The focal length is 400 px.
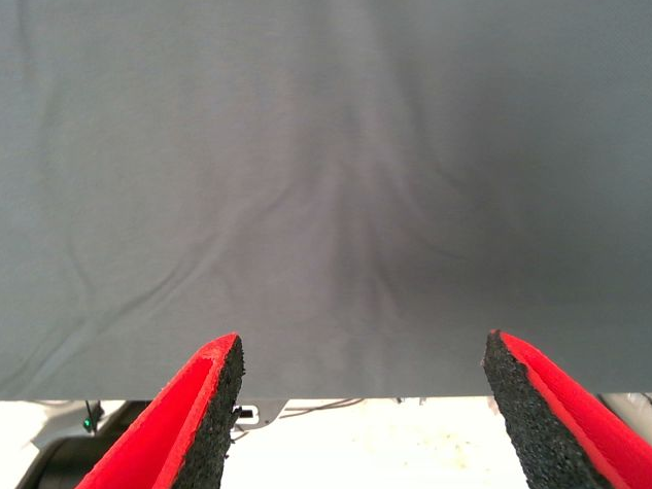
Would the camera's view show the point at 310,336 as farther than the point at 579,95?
Yes

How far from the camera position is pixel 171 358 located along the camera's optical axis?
0.24 meters

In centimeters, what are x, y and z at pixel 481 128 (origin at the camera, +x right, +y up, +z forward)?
(7.2, 5.4, 18.4)

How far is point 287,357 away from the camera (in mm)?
236

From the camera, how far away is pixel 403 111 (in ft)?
0.60

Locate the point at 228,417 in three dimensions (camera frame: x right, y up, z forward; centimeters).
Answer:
(-2.1, -3.7, 8.4)

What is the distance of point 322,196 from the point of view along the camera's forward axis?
19.8 centimetres

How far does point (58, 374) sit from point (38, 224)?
97mm

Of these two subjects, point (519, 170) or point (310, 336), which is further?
point (310, 336)

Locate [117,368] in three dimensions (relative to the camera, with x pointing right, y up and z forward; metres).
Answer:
(-0.127, -0.075, 0.239)

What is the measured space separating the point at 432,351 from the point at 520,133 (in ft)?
0.42

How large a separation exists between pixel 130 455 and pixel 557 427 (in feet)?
0.24

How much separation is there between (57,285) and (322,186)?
0.16m

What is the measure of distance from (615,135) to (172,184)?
0.699ft

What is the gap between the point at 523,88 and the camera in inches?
6.98

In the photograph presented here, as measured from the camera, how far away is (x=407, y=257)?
210 millimetres

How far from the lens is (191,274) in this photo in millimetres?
216

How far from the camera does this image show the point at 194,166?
0.19m

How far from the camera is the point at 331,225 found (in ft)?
0.67

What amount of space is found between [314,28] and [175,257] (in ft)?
0.43

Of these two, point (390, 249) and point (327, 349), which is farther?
point (327, 349)
